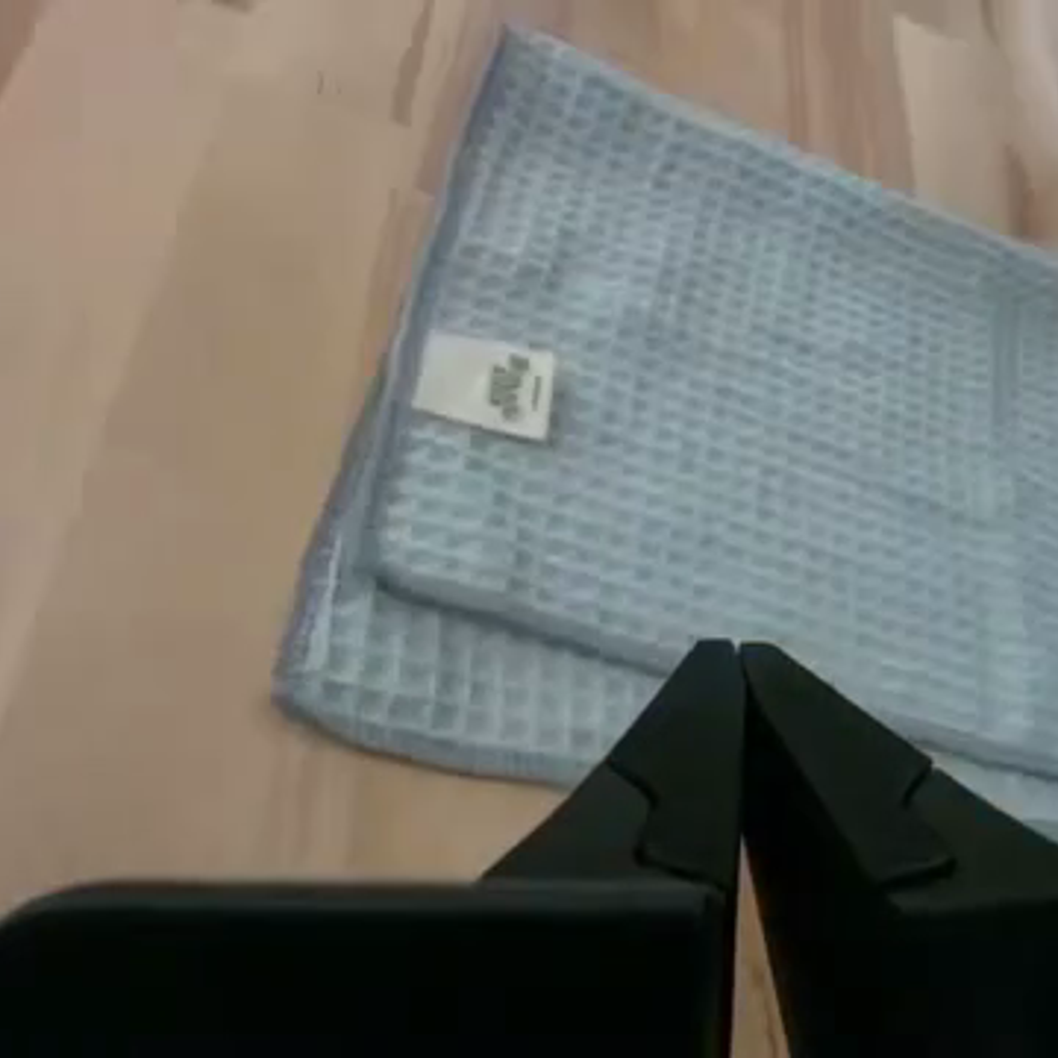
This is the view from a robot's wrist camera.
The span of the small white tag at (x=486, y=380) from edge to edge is 3 centimetres.
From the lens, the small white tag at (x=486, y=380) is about 23 centimetres away.
